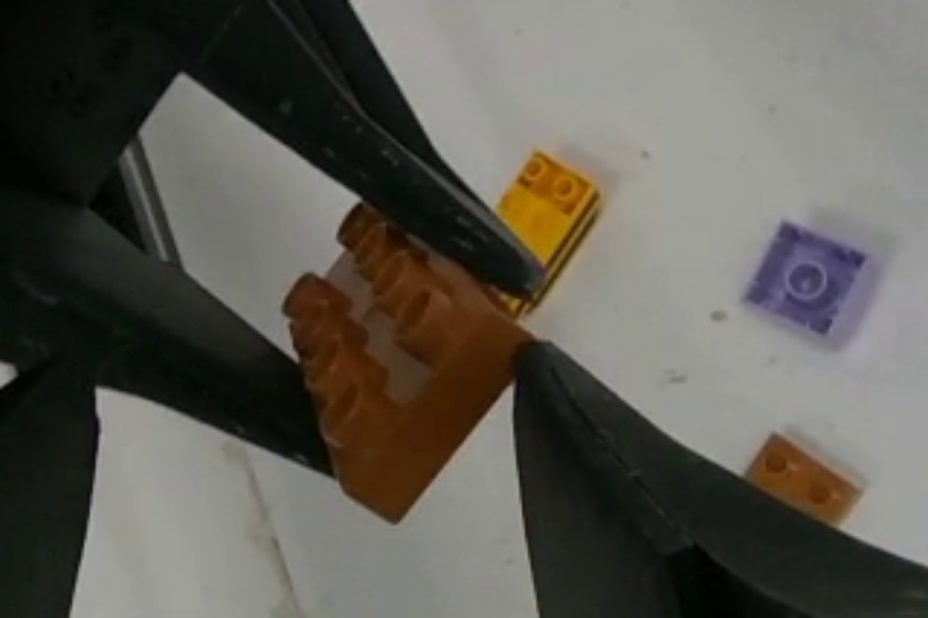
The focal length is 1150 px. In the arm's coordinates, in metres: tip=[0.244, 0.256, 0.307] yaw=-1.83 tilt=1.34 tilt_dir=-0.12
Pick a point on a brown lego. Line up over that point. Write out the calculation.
Brown lego: at (407, 346)
Going straight down, the gripper lands at: (360, 395)
Error right in the picture ~ 0.007 m
Error up in the picture ~ 0.006 m
Picture right, in the arm's axes = (cos(yaw), sin(yaw)) = (cos(-1.83), sin(-1.83)) = (-0.256, -0.967)
Picture up, in the arm's axes = (-sin(yaw), cos(yaw)) = (0.967, -0.256)
Move = error right * picture right + error up * picture up = 0.007 * (-0.256, -0.967) + 0.006 * (0.967, -0.256) = (0.004, -0.008) m
Goal = tip + move = (0.244, 0.256) + (0.004, -0.008) = (0.248, 0.248) m
Distance to move = sqrt(0.004**2 + (-0.008)**2) = 0.009 m
Lined up before moving (within 0.02 m)? 0.009 < 0.02, so yes
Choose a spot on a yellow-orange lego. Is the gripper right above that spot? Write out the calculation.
Yellow-orange lego: at (549, 207)
Going straight down, the gripper lands at: (360, 395)
Error right in the picture ~ -0.066 m (as if seen from straight overhead; perspective puts the point's pixel right of the landing spot)
Error up in the picture ~ 0.142 m
Picture right, in the arm's axes = (cos(yaw), sin(yaw)) = (cos(-1.83), sin(-1.83)) = (-0.256, -0.967)
Picture up, in the arm's axes = (-sin(yaw), cos(yaw)) = (0.967, -0.256)
Move = error right * picture right + error up * picture up = -0.066 * (-0.256, -0.967) + 0.142 * (0.967, -0.256) = (0.154, 0.027) m
Goal = tip + move = (0.244, 0.256) + (0.154, 0.027) = (0.398, 0.283) m
Distance to move = sqrt(0.154**2 + 0.027**2) = 0.156 m
Lined up (within 0.02 m)? 0.156 >= 0.02, so no
